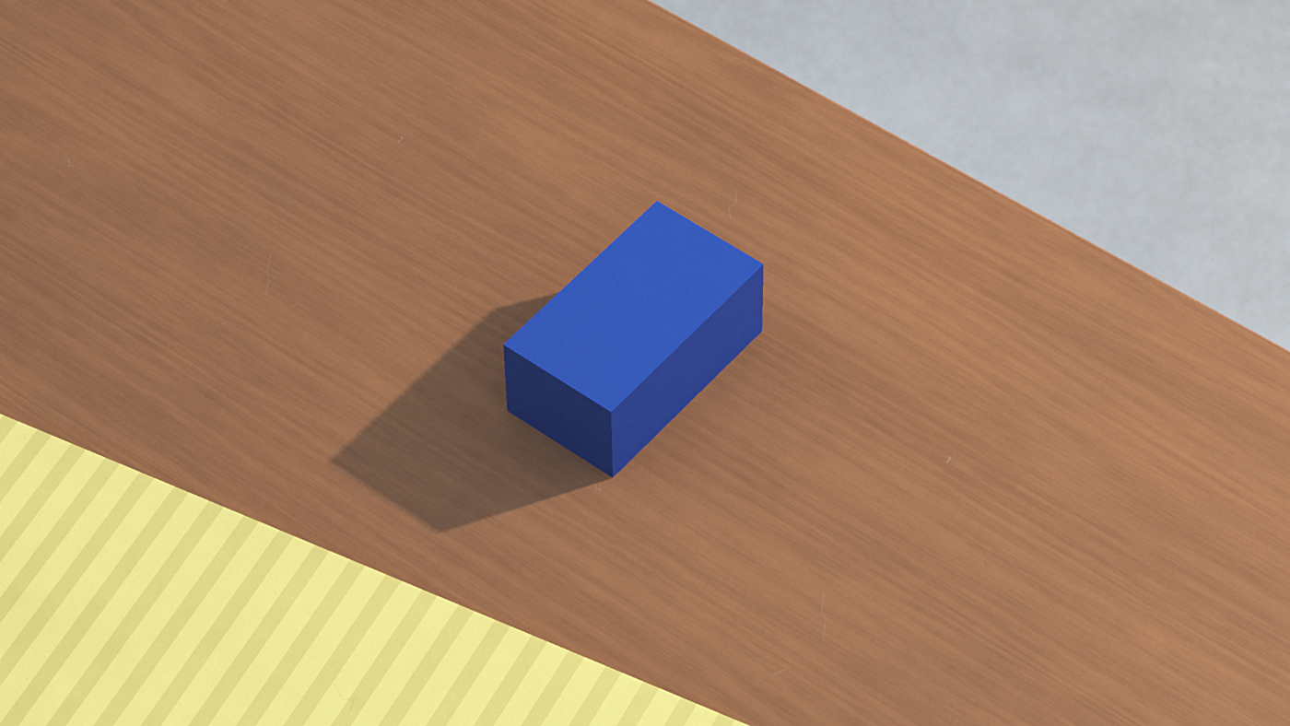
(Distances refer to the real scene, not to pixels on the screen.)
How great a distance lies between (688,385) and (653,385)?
19 millimetres

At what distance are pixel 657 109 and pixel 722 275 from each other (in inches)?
3.30

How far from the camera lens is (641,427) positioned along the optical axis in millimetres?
936

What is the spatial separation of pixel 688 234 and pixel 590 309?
1.31 inches

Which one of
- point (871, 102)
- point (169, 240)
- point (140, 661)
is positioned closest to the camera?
point (140, 661)

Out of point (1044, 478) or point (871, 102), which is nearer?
point (1044, 478)

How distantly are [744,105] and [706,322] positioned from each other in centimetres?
9.7

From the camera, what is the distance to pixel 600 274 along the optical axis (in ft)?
3.098

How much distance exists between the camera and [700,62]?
1023 mm

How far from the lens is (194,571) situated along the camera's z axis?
3.010 feet

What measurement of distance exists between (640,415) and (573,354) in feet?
0.072

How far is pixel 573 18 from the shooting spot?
103.4 centimetres

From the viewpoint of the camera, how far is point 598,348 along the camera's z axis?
930 mm

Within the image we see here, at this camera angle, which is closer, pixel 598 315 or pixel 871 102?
pixel 598 315

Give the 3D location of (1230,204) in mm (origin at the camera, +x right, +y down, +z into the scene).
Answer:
(293, -79, 1961)

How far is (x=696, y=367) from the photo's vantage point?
3.097 feet

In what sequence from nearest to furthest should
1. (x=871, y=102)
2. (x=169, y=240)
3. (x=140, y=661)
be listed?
(x=140, y=661) → (x=169, y=240) → (x=871, y=102)

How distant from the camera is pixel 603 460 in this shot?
0.935 metres

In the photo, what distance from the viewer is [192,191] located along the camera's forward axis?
997mm

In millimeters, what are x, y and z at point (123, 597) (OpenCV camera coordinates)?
(-121, 55, 913)

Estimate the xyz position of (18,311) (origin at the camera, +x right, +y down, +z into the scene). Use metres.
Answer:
(-0.155, -0.013, 0.972)

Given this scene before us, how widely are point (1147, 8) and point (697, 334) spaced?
3.787 ft
